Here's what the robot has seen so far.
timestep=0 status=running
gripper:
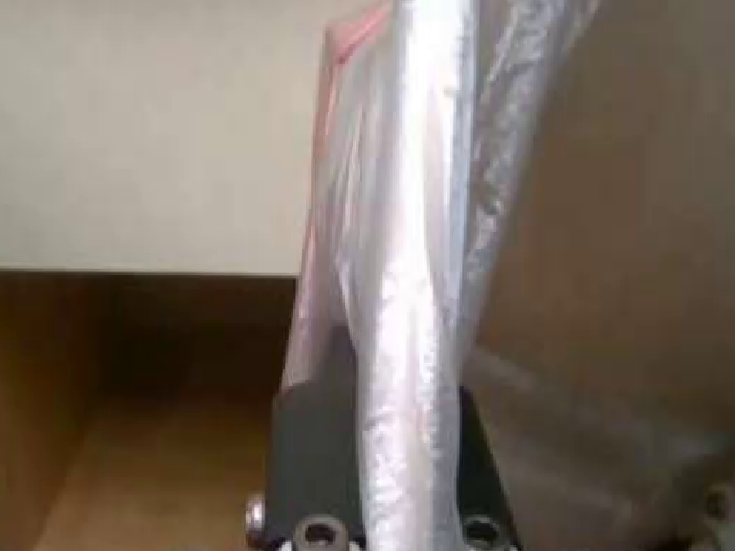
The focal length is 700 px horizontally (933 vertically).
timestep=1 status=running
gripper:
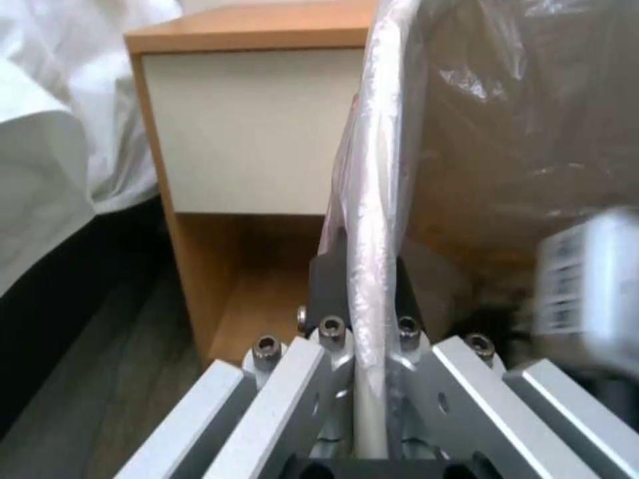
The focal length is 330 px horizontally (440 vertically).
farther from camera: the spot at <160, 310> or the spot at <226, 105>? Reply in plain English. I'd go with the spot at <160, 310>.
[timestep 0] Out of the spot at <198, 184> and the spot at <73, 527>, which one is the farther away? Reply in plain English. That's the spot at <73, 527>.
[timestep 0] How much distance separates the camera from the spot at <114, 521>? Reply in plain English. The spot at <114, 521> sits about 55.3 centimeters away.
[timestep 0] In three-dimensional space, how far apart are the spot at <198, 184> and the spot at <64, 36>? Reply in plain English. ~8.1 centimeters
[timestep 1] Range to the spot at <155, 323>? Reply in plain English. Depth: 70.2 centimeters.
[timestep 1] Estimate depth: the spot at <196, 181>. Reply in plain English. It's 38.4 centimeters away.
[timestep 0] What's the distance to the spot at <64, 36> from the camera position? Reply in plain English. The camera is 32.0 centimeters from the spot at <64, 36>.
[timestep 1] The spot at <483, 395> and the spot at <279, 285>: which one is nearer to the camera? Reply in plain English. The spot at <483, 395> is nearer.
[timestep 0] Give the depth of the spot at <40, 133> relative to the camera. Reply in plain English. Close to 33.9 centimeters.
